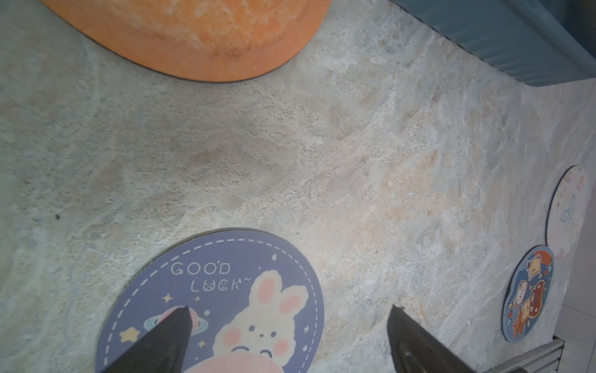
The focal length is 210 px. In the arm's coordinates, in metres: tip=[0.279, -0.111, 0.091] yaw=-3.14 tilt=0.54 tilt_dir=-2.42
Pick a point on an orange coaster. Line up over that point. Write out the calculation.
Orange coaster: pixel (193, 32)
Going straight down, the gripper lands at: (251, 248)
Error right in the picture ~ -0.034 m
Error up in the picture ~ 0.138 m
Picture right, in the arm's axes = (cos(yaw), sin(yaw)) = (cos(-3.14), sin(-3.14)) = (-1.000, -0.002)
Picture up, in the arm's axes = (-sin(yaw), cos(yaw)) = (0.002, -1.000)
Move = error right * picture right + error up * picture up = -0.034 * (-1.000, -0.002) + 0.138 * (0.002, -1.000) = (0.034, -0.138) m
Goal = tip + move = (0.279, -0.111) + (0.034, -0.138) = (0.313, -0.249) m
Length of the move = sqrt(0.034**2 + (-0.138)**2) = 0.142 m
Already lined up (within 0.02 m)? 0.142 >= 0.02, so no
